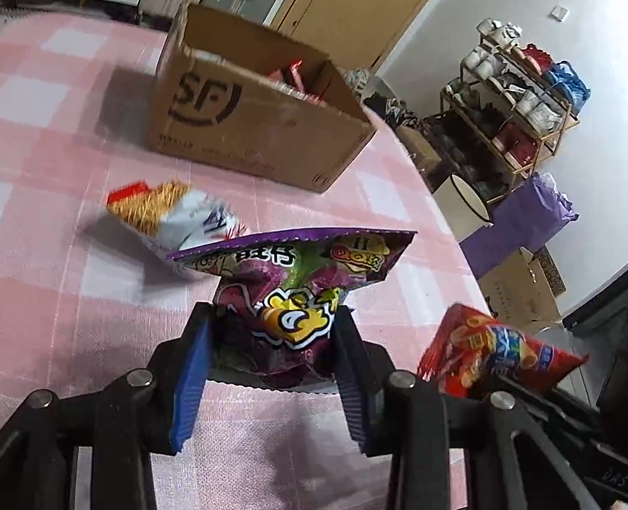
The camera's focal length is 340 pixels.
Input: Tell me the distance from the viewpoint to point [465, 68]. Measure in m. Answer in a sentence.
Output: In this image, the depth of point [465, 68] is roughly 1.75 m.
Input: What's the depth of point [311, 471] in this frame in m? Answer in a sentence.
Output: From where the picture was taken, point [311, 471] is about 0.20 m away.
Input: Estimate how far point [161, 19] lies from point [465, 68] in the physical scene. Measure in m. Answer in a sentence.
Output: Between point [465, 68] and point [161, 19], the distance is 1.76 m.
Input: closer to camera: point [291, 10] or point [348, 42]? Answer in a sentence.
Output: The nearer to the camera, of point [291, 10] and point [348, 42], is point [291, 10].
